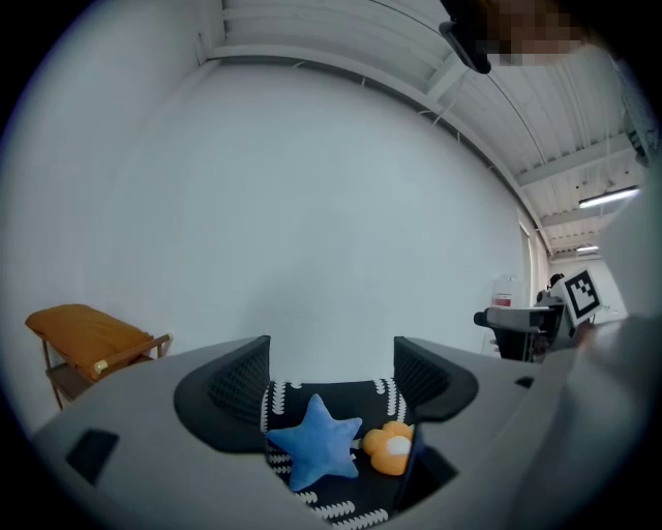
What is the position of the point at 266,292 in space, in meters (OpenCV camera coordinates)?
(-0.265, 0.106, 0.583)

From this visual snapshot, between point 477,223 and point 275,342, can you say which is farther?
point 477,223

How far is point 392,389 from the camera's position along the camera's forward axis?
0.615 m

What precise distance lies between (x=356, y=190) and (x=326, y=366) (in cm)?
83.1

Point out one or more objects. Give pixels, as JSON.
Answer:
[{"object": "blue star", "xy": [317, 445]}, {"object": "flower", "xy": [390, 452]}]

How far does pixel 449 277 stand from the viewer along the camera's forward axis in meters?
0.846

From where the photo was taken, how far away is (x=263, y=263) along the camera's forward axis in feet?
1.931

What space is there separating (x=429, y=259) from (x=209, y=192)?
1159 mm

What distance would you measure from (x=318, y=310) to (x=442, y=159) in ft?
4.689

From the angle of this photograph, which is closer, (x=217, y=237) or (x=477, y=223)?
(x=217, y=237)

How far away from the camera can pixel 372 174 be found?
2.499ft

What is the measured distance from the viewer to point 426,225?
0.827m

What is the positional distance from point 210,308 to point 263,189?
0.542m

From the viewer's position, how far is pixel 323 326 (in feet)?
2.059

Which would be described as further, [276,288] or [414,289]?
[414,289]

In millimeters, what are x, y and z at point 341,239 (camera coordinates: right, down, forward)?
(36, -115, 683)

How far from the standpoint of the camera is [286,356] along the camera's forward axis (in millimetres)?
576

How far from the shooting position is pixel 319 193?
2.210 ft
